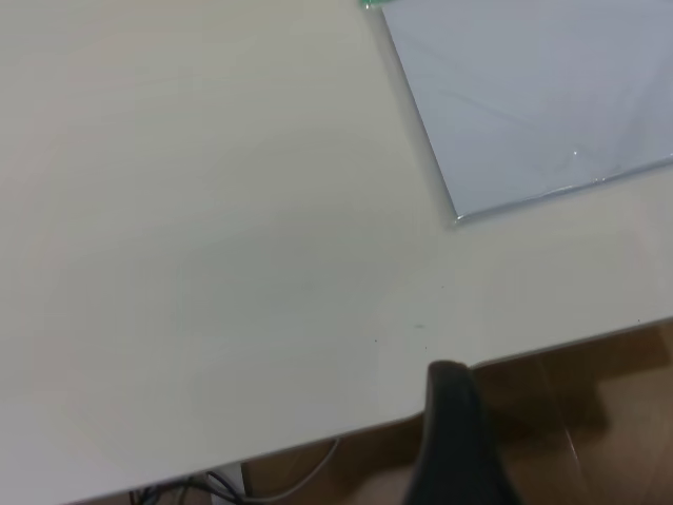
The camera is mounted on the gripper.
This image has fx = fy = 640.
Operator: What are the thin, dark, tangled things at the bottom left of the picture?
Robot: They look like cables.
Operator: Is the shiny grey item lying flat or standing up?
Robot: It is lying flat.
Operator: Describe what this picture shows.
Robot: A mostly bare, pale tabletop is seen from above, with a flat, shiny grey item with a bit of green at the top right, a blurry dark gripper part at the bottom, and a brown floor with some cables below the table's edge.
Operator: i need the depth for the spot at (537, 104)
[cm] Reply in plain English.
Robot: The distance from the camera to the spot at (537, 104) comes out to 53.1 cm.
